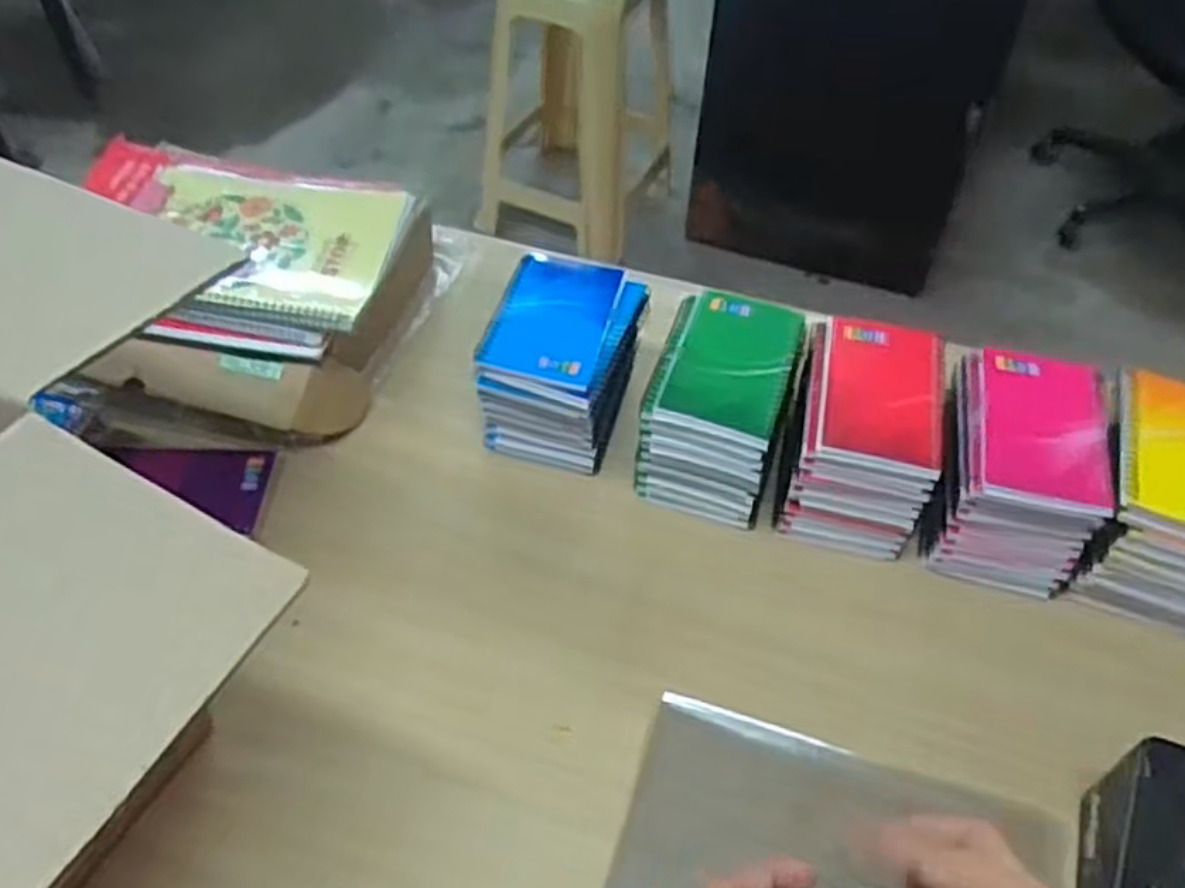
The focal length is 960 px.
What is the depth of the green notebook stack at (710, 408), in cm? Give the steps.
Edges: (746, 296), (682, 510)
Real size: about 16.7 cm
Size in pixels = sqrt((746 - 682)^2 + (510 - 296)^2) = 223 px
Distance = focal length * real size / size in pixels = 960 * 16.7 / 223 = 71.9 cm
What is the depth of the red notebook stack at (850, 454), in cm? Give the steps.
Edges: (891, 323), (848, 550)
Real size: about 17.0 cm
Size in pixels = sqrt((891 - 848)^2 + (550 - 323)^2) = 231 px
Distance = focal length * real size / size in pixels = 960 * 17.0 / 231 = 70.6 cm
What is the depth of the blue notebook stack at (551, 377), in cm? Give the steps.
Edges: (578, 260), (529, 460)
Real size: about 16.0 cm
Size in pixels = sqrt((578 - 529)^2 + (460 - 260)^2) = 206 px
Distance = focal length * real size / size in pixels = 960 * 16.0 / 206 = 74.6 cm
